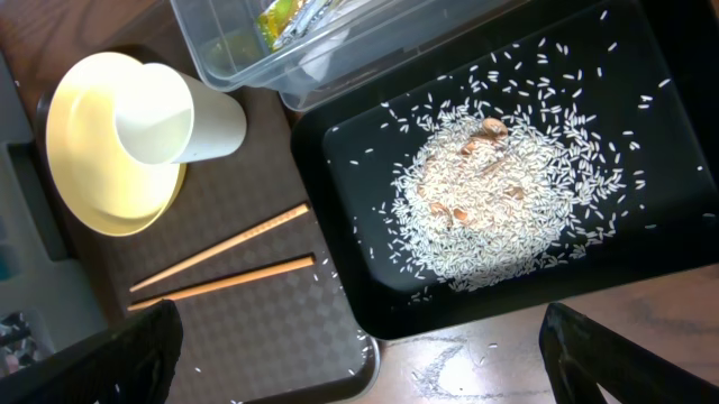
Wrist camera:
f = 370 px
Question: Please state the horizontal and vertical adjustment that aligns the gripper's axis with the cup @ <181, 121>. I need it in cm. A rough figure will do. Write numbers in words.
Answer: left fourteen centimetres / up one centimetre

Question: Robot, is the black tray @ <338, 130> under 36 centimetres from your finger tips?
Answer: yep

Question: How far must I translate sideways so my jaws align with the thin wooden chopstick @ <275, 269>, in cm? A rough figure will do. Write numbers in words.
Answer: left eight centimetres

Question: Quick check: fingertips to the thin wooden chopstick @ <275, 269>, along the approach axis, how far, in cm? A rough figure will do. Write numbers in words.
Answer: twenty-one centimetres

